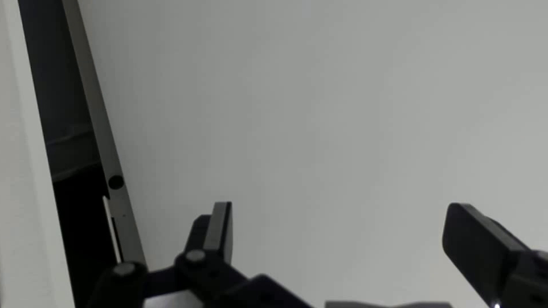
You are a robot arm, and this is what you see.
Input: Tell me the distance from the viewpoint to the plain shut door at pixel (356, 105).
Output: around 40.3 cm
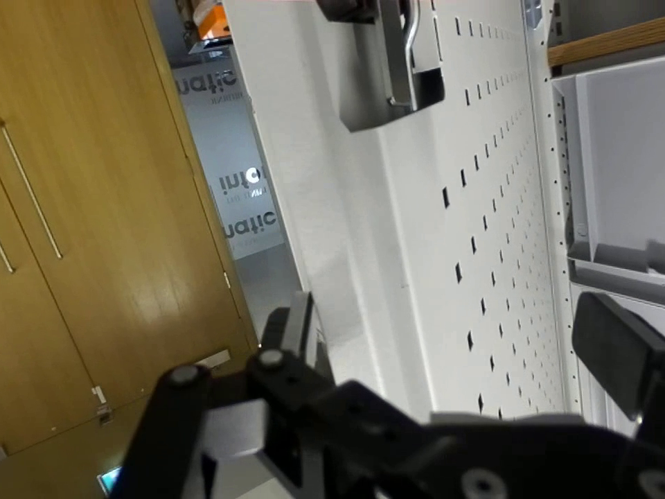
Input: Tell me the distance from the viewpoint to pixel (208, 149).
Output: around 267.4 cm
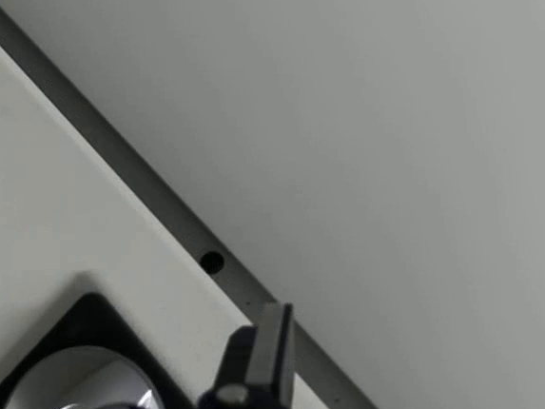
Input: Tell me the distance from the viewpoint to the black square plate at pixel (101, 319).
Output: around 25.3 cm
